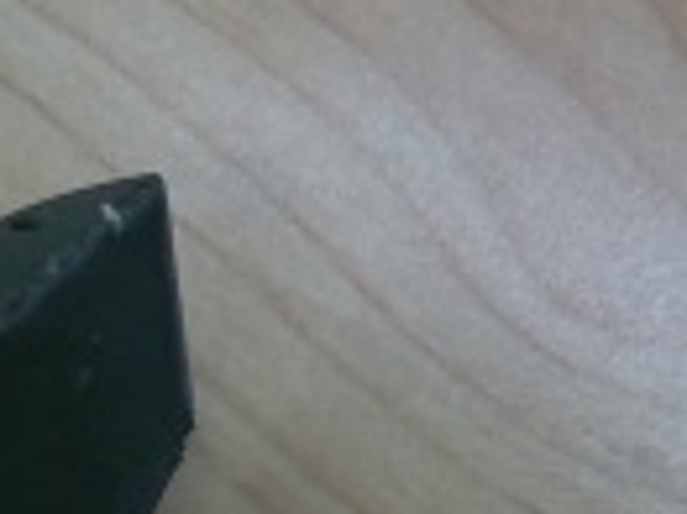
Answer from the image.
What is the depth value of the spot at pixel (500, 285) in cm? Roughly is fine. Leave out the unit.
11

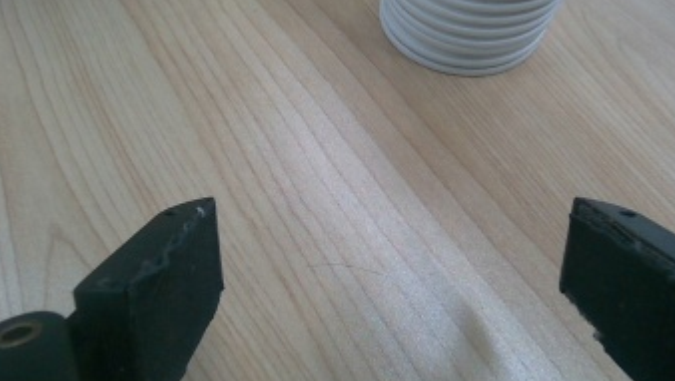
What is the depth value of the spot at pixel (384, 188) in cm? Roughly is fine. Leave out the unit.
15

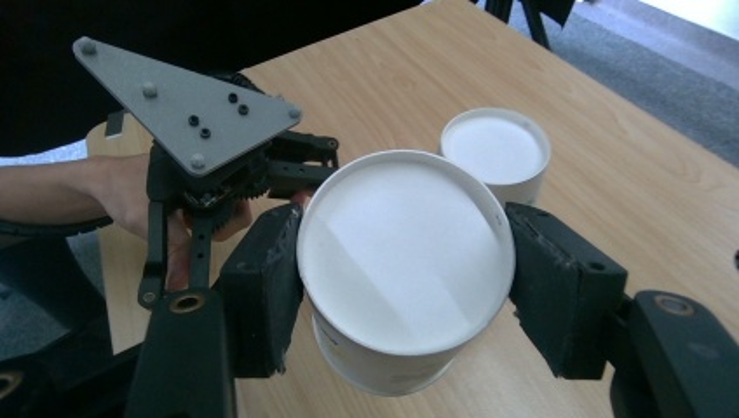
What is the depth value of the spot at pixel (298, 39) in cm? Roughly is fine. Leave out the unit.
128

